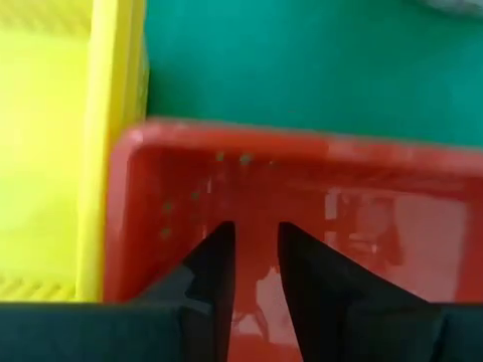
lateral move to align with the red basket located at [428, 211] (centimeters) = right: 7.1
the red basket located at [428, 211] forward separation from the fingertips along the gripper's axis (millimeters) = 22
